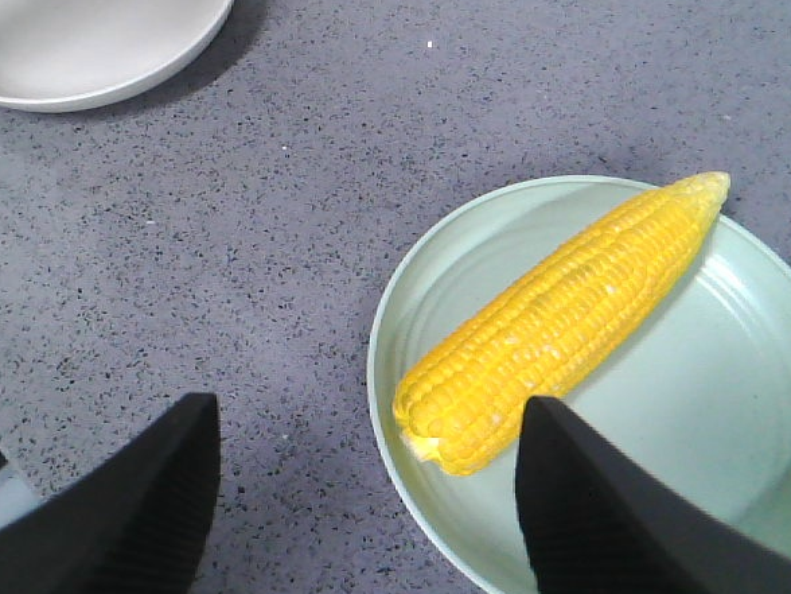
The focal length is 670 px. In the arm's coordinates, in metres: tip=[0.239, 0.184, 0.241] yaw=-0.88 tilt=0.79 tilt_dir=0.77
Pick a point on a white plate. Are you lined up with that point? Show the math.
White plate: at (698, 398)
Where the gripper would land, going straight down: (395, 516)
Offset right in the image ≈ 0.130 m
Offset up in the image ≈ 0.049 m
Image right, in the arm's axes = (cos(yaw), sin(yaw)) = (cos(-0.88), sin(-0.88)) = (0.637, -0.771)
Image up, in the arm's axes = (-sin(yaw), cos(yaw)) = (0.771, 0.637)
Move = offset right × image right + offset up × image up = 0.130 × (0.637, -0.771) + 0.049 × (0.771, 0.637) = (0.121, -0.069) m
Target = tip + move = (0.239, 0.184) + (0.121, -0.069) = (0.360, 0.115) m
Distance to move = √(0.121² + (-0.069)²) = 0.139 m
Lined up (within 0.02 m)? 0.139 ≥ 0.02, so no
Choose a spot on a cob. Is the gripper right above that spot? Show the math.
Cob: at (549, 330)
Where the gripper would land, going straight down: (395, 516)
Offset right in the image ≈ 0.060 m
Offset up in the image ≈ 0.065 m
Image right, in the arm's axes = (cos(yaw), sin(yaw)) = (cos(-0.88), sin(-0.88)) = (0.637, -0.771)
Image up, in the arm's axes = (-sin(yaw), cos(yaw)) = (0.771, 0.637)
Move = offset right × image right + offset up × image up = 0.060 × (0.637, -0.771) + 0.065 × (0.771, 0.637) = (0.088, -0.005) m
Target = tip + move = (0.239, 0.184) + (0.088, -0.005) = (0.327, 0.179) m
Distance to move = √(0.088² + (-0.005)²) = 0.088 m
Lined up (within 0.02 m)? 0.088 ≥ 0.02, so no
